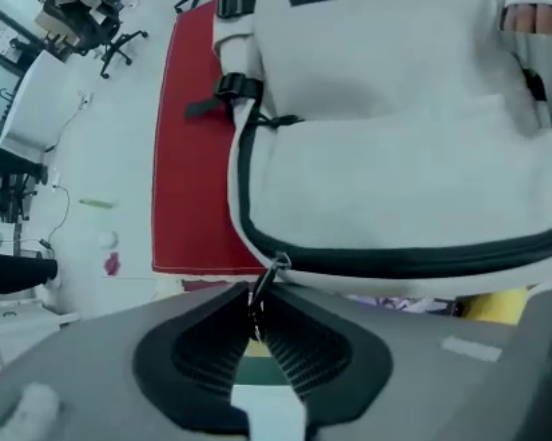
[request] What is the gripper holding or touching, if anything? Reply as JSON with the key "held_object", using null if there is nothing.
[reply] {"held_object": "zipper pull"}
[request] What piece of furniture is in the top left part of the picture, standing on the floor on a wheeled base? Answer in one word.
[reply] Chair
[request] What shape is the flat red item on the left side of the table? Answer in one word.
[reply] Rectangular
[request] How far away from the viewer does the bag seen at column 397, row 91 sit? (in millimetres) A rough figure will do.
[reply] 136
